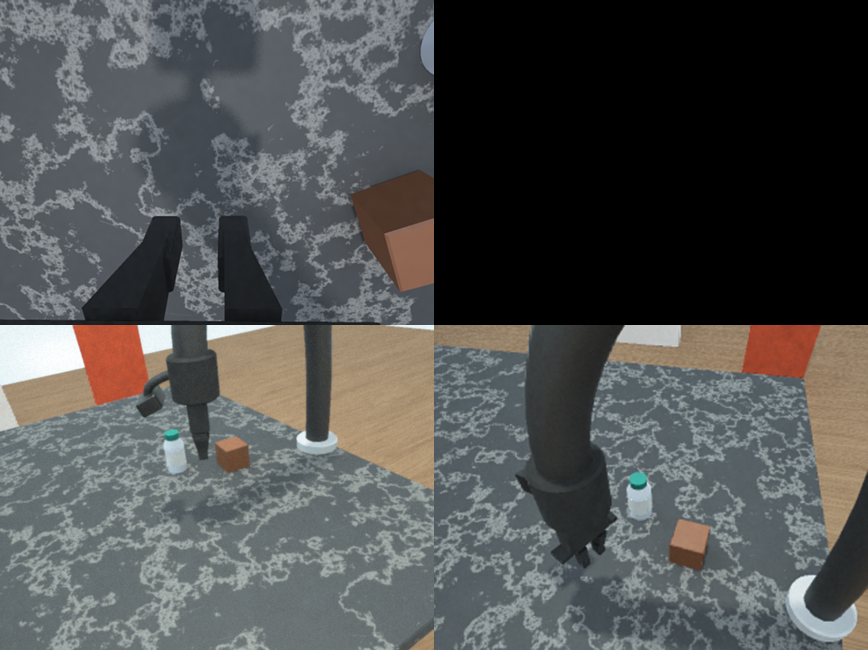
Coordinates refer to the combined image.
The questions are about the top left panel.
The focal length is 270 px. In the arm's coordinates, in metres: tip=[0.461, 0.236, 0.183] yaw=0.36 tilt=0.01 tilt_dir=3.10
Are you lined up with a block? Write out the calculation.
Block: pixel (400, 227)
Spot straight below the gripper: (213, 143)
Offset right in the picture ~ 0.117 m
Offset up in the picture ~ -0.040 m
Picture right, in the arm's axes = (cos(yaw), sin(yaw)) = (cos(0.36), sin(0.36)) = (0.936, 0.352)
Picture up, in the arm's axes = (-sin(yaw), cos(yaw)) = (-0.352, 0.936)
Move = offset right * picture right + offset up * picture up = 0.117 * (0.936, 0.352) + (-0.040) * (-0.352, 0.936) = (0.124, 0.004) m
New position = tip + move = (0.461, 0.236) + (0.124, 0.004) = (0.585, 0.240) m
Length of the move = sqrt(0.124**2 + 0.004**2) = 0.124 m
Lined up (within 0.02 m)? 0.124 >= 0.02, so no
